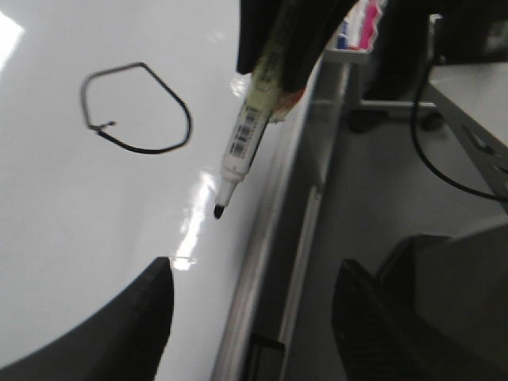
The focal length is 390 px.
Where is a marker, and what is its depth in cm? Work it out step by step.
Position in the image: (265, 91)
Edges: (243, 104), (272, 114)
Size in the image = sqrt((272 - 243)^2 + (114 - 104)^2) = 31 px
True size: about 1.4 cm
Depth = focal length * true size / size in the image = 390 * 1.4 / 31 = 17.6 cm
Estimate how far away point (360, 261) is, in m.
1.21
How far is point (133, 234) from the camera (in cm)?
26.4
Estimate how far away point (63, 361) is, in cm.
6.3
